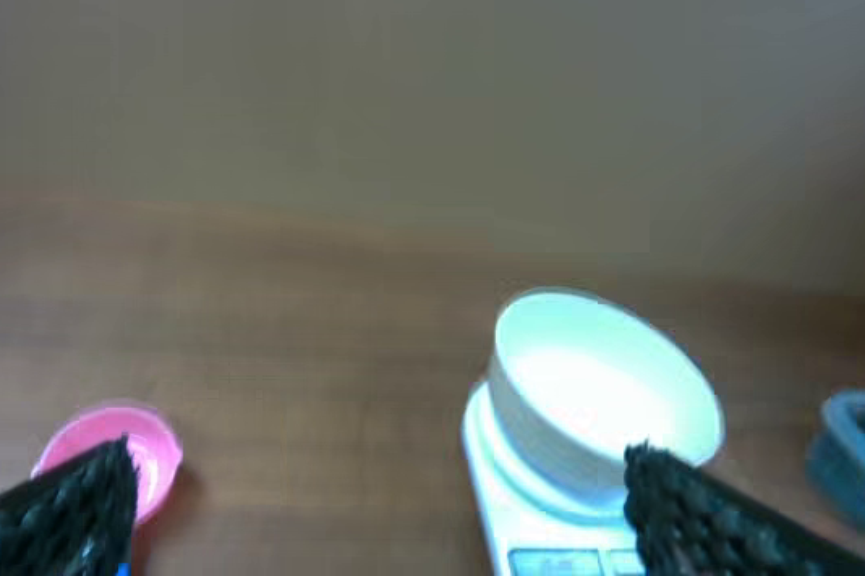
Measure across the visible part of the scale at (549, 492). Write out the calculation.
Real span: about 17.7 cm
Opposite edges: (462, 432), (721, 432)
Span in the image = 721 - 462 = 259 px
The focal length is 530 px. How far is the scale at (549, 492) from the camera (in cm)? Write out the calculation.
Distance from the camera = focal length * real span / span in the image = 530 * 17.7 / 259 = 36.2 cm
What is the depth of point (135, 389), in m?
0.390
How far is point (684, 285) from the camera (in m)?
0.727
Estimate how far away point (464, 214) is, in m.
0.663
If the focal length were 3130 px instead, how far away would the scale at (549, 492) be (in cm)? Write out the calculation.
Distance from the camera = focal length * real span / span in the image = 3130 * 17.7 / 259 = 213.9 cm
